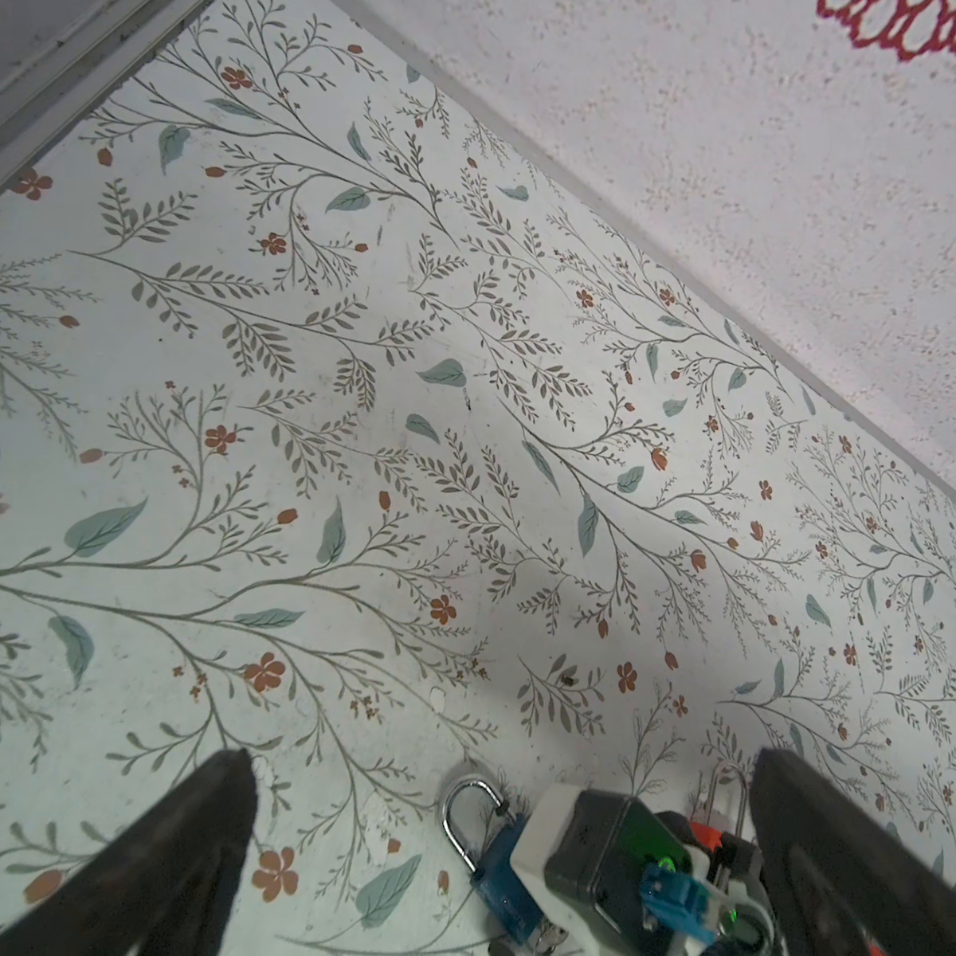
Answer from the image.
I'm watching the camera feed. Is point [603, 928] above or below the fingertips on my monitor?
Below.
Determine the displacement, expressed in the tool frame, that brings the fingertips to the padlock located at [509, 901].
5 millimetres right, 192 millimetres down, 79 millimetres forward.
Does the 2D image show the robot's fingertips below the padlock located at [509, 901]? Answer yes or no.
No.
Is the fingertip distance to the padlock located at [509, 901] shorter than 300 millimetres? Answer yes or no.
Yes.
